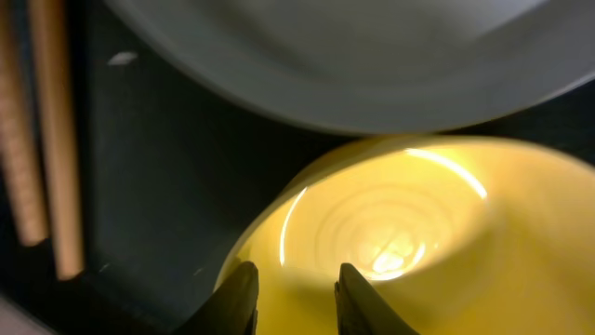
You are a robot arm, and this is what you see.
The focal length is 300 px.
The depth of pixel (242, 155) is 0.116 m.
The Euclidean distance from pixel (112, 57) to pixel (471, 100) measures 0.119 m.
The direct distance between pixel (125, 75) and pixel (181, 303) works out to 0.106 m.
In camera coordinates, pixel (125, 75) has a depth of 0.106 m.
From where the picture was taken, pixel (390, 184) is about 0.111 m away.
The estimated distance from pixel (242, 155) to pixel (333, 257) is 0.056 m.
In camera coordinates, pixel (471, 100) has a depth of 0.090 m.
